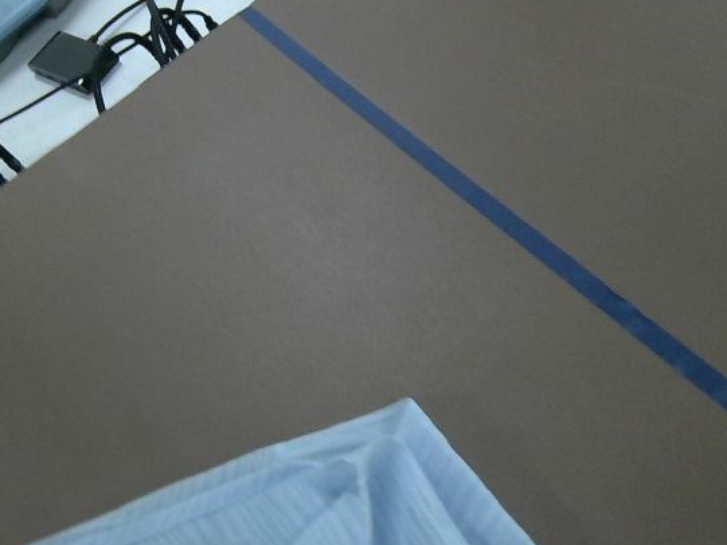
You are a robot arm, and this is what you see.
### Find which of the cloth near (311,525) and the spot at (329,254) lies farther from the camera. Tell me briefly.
The spot at (329,254) sits farther back.

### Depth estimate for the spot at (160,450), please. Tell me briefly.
Approximately 256 millimetres.

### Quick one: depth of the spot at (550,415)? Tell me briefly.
It's about 237 millimetres away.

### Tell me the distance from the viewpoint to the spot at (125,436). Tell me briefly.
About 262 millimetres.

